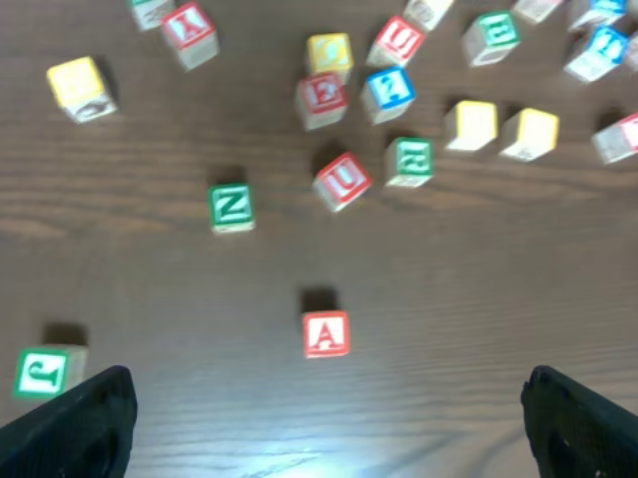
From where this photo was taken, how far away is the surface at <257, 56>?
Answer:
35.7 centimeters.
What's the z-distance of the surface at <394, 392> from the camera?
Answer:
33.3 centimeters or so.
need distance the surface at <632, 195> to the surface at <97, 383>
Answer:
Somewhere around 44.7 centimeters.
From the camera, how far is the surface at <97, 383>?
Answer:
Estimated at 8.5 centimeters.
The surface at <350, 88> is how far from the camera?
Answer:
The depth is 36.3 centimeters.
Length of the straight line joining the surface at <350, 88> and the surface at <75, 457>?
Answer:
I'd say 33.7 centimeters.
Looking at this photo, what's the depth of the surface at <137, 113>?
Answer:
33.9 centimeters.
